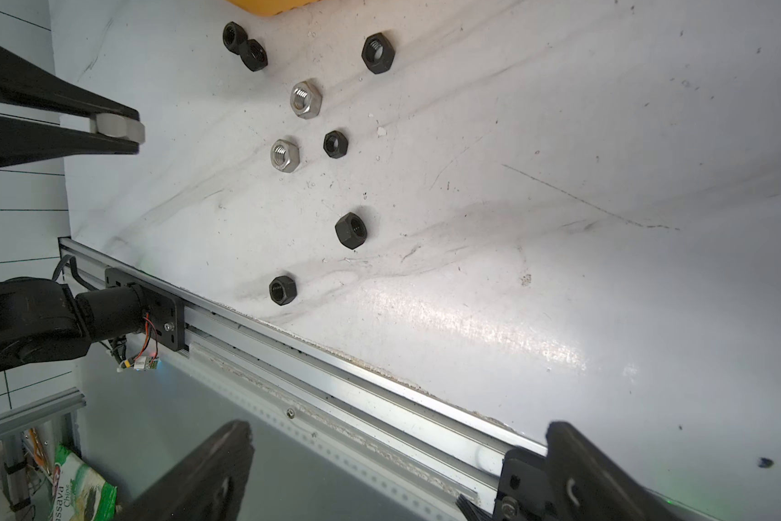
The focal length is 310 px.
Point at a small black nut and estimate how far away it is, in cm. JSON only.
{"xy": [335, 144], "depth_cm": 25.4}
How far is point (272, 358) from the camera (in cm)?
33.2
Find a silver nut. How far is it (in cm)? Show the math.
Pixel: (305, 100)
Edge pixels: (292, 88), (318, 113)
Span in pixels = √((318 - 292)² + (113 - 88)²) = 36 px
Real span ≈ 2.8 cm
Depth = focal length × real span / span in pixels = 310 × 2.8 / 36 = 24.1 cm
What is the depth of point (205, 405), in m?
0.403
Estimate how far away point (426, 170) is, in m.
0.221
